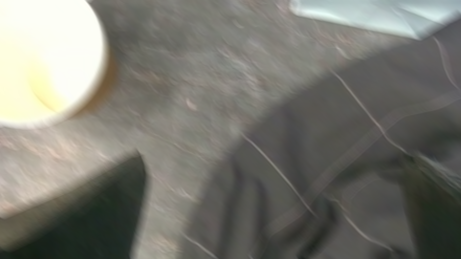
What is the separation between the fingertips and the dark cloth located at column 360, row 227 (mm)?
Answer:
It measures 170 mm.
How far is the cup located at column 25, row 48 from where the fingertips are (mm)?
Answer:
About 252 mm.
